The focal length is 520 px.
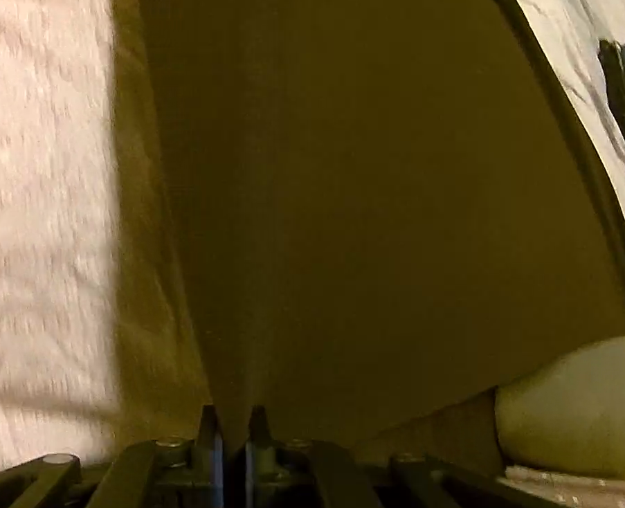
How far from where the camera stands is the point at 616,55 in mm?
871

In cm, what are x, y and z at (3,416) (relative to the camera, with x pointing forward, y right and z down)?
(17.1, -12.0, 6.2)

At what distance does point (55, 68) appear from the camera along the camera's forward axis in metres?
0.21

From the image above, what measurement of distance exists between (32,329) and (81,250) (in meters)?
0.04

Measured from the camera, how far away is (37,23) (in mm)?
211

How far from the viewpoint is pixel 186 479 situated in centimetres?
9.5

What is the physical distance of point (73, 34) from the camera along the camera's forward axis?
0.22 meters

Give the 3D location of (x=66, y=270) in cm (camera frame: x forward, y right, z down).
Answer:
(20.0, -10.2, 0.5)

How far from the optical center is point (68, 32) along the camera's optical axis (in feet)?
0.72

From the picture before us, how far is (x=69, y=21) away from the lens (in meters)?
0.22

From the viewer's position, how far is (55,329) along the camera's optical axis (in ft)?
0.63

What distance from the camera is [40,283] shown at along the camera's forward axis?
0.632 feet

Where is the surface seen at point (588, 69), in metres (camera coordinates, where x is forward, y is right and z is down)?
(0.732, 0.458, -0.310)
